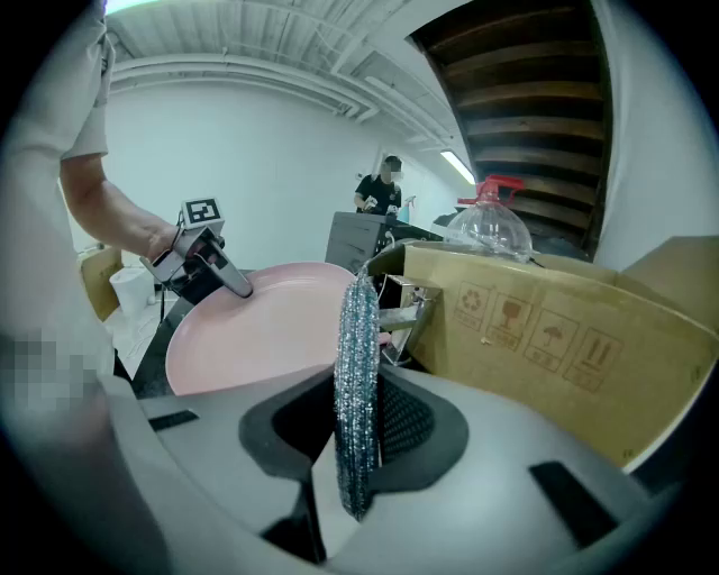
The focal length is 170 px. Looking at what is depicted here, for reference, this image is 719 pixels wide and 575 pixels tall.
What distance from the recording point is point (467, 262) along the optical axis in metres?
0.235

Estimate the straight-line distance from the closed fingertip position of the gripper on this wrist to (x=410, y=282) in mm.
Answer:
184

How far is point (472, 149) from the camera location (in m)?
1.237

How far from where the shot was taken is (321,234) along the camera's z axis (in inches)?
88.35

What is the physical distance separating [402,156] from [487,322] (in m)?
3.034

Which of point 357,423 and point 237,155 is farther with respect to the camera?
point 237,155

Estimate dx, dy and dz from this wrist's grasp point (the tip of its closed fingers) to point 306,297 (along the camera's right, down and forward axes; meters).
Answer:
(-0.075, -0.032, 0.146)

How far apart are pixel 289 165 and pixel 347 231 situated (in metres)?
1.623

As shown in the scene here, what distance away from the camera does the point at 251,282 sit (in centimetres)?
26.7

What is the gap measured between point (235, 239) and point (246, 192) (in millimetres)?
571

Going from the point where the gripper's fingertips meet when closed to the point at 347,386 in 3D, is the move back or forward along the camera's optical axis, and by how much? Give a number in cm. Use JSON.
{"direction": "back", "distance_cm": 2.8}

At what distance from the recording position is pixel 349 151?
1.970 m

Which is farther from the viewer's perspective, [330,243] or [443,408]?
[330,243]

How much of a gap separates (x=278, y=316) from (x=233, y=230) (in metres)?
2.114

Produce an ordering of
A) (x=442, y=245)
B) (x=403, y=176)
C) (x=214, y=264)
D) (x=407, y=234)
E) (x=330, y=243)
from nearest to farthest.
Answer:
(x=214, y=264) → (x=442, y=245) → (x=407, y=234) → (x=330, y=243) → (x=403, y=176)

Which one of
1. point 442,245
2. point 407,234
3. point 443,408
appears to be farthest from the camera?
point 407,234

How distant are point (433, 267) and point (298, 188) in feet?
7.056

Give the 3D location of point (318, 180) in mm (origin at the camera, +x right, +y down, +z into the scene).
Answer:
(-532, -1324, 1950)

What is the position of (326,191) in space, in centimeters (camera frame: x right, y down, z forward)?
(-44.3, -121.2, 205.4)

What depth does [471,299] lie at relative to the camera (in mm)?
234

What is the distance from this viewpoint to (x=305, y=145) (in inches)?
66.87

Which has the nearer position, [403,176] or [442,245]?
[442,245]

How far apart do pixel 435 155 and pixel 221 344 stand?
12.428 ft

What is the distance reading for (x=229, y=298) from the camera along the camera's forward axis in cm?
23.6

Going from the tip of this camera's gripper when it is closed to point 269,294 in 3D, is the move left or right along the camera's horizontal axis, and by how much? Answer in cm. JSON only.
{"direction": "left", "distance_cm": 14.6}

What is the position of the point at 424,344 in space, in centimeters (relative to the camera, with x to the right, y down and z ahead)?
(13.4, 12.7, 33.2)

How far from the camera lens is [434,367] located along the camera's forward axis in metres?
0.307
